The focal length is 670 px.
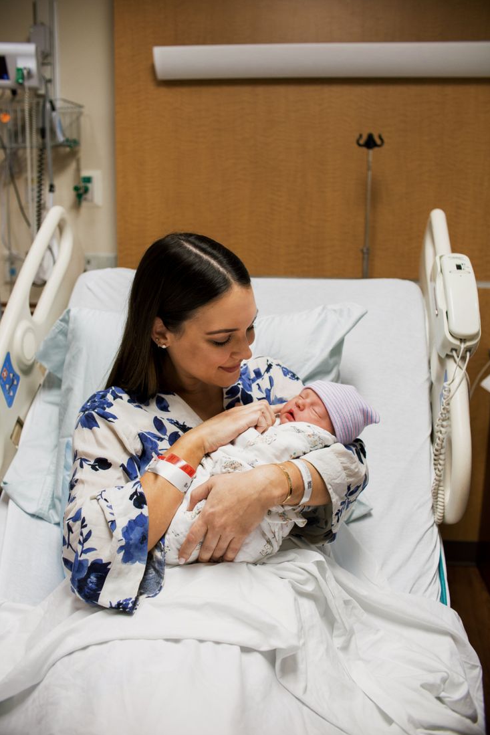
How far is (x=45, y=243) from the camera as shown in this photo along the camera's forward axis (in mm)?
2168

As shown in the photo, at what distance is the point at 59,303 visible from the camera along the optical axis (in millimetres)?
2356

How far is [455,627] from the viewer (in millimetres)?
1496

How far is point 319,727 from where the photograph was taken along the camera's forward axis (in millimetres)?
1163

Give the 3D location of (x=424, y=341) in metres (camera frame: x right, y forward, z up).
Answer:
(0.57, 2.15, 0.08)

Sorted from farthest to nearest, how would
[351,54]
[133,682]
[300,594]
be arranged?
[351,54]
[300,594]
[133,682]

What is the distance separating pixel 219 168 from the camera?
2.91 metres

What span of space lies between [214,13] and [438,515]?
2.21 metres

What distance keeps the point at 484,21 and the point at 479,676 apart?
2467mm

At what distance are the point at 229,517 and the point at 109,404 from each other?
15.4 inches

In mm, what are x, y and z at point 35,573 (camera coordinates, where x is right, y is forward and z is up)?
(-508, 1634, -500)

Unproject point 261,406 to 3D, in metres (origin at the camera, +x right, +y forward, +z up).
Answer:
(0.04, 1.48, -0.09)

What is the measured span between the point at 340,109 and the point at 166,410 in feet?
5.95

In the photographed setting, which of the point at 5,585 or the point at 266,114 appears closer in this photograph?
the point at 5,585

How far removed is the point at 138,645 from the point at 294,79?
2383 mm

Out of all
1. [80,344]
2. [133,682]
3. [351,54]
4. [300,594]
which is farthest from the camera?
[351,54]

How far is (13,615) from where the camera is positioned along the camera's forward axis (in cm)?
143

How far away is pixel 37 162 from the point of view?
3.04 metres

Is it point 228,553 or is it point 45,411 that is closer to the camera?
point 228,553

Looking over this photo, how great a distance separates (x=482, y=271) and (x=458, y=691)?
2.00 meters

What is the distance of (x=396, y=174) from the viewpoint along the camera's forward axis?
2856mm

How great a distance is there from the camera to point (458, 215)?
9.41 ft
